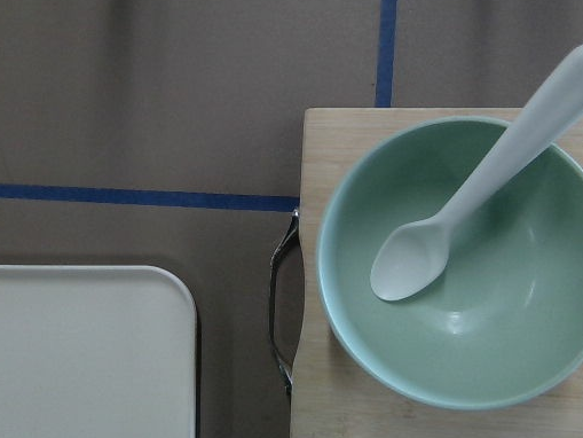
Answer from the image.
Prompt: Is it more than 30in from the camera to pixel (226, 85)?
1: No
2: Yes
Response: 1

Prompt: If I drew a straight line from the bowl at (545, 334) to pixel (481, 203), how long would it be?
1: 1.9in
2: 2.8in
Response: 2

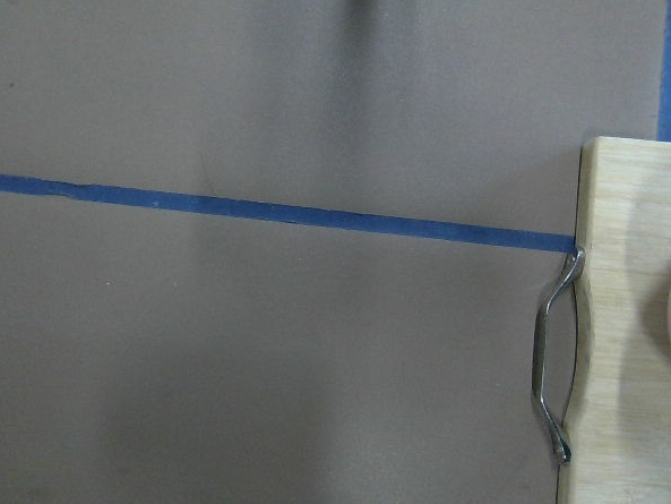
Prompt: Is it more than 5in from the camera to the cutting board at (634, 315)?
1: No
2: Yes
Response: 2

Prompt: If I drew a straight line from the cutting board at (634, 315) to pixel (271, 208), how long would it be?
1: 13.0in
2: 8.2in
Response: 2

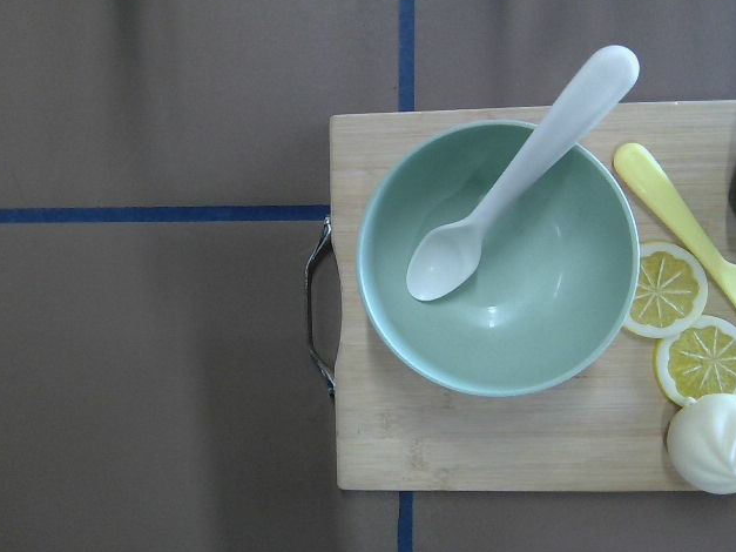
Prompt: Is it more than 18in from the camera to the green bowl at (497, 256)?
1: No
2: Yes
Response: 1

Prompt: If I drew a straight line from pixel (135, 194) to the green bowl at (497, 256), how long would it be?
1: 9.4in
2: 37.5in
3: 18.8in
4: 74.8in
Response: 1

